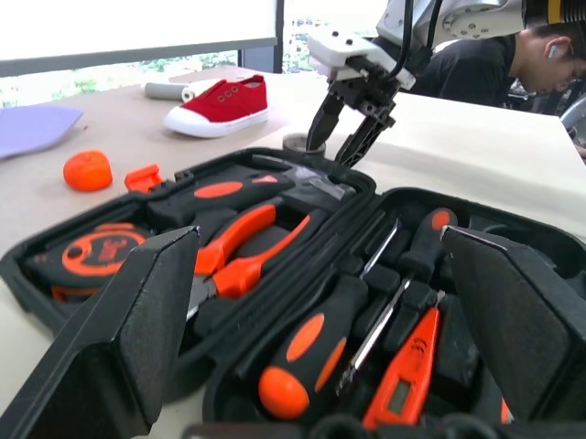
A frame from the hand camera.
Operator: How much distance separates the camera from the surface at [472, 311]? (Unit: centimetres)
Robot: 8.8 cm
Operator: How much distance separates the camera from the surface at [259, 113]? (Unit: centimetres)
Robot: 51.6 cm
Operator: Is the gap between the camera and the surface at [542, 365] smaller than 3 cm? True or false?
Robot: False
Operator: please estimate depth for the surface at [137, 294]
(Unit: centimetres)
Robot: 6.4 cm
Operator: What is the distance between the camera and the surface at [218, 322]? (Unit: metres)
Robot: 0.157 m
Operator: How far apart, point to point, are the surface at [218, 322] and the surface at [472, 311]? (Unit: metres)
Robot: 0.105 m
